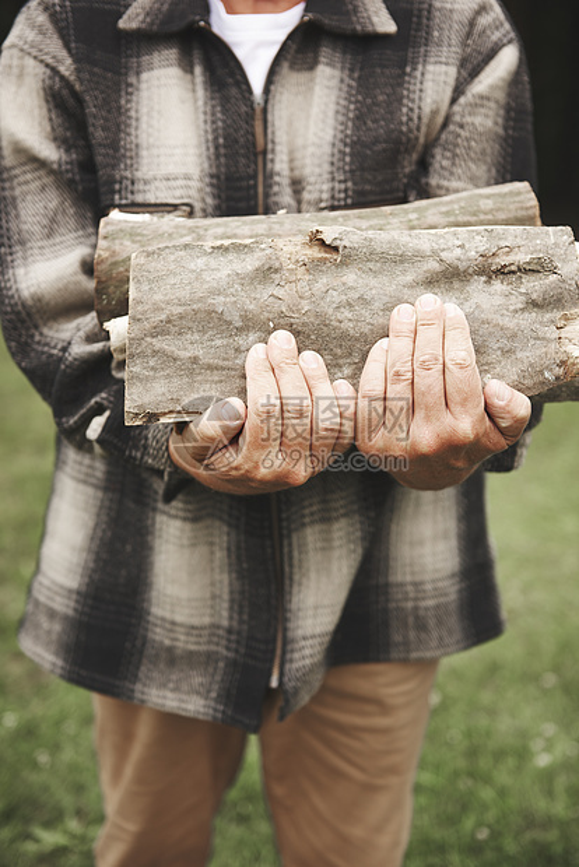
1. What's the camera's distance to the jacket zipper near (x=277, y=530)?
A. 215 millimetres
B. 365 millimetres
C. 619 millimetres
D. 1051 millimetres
D. 1051 millimetres
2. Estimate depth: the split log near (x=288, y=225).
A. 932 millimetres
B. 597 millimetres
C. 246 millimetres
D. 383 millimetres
A. 932 millimetres
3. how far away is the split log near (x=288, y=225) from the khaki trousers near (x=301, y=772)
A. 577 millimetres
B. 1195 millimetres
A. 577 millimetres
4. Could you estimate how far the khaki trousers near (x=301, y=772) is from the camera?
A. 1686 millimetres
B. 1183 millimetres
B. 1183 millimetres
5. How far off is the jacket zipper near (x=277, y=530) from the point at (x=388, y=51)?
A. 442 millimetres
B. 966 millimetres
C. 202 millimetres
A. 442 millimetres
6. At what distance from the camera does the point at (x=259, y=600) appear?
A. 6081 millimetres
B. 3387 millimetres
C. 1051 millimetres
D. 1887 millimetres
C. 1051 millimetres
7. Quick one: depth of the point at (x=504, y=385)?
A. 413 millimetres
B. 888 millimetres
B. 888 millimetres
